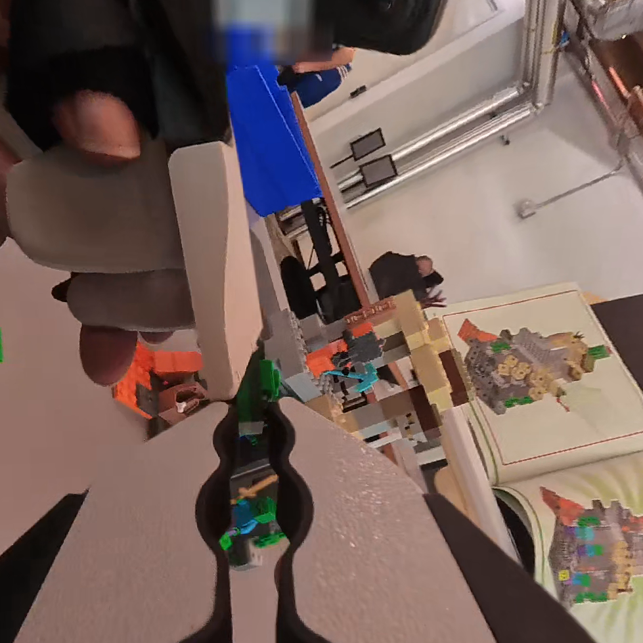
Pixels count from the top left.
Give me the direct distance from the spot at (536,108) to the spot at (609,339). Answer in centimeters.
542 centimeters
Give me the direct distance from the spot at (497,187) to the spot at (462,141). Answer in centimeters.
55 centimeters
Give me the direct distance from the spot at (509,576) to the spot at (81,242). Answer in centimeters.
11 centimeters
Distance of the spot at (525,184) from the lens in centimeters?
547 centimeters
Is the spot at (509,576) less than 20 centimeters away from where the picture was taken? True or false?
true
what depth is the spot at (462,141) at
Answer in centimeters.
566 centimeters
